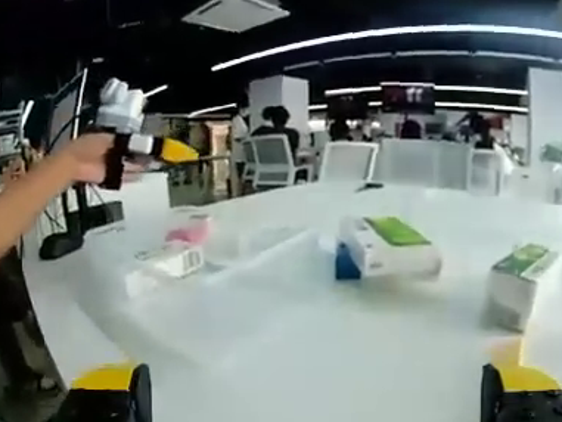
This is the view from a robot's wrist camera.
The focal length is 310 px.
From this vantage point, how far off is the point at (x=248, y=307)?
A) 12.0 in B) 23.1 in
A
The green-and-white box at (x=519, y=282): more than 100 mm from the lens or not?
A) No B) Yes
B
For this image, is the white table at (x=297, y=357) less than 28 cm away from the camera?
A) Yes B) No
A
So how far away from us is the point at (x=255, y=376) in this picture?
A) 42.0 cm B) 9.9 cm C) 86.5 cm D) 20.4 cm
D
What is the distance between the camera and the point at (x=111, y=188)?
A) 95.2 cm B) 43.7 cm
B
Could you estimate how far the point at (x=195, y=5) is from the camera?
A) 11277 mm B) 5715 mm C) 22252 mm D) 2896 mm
D
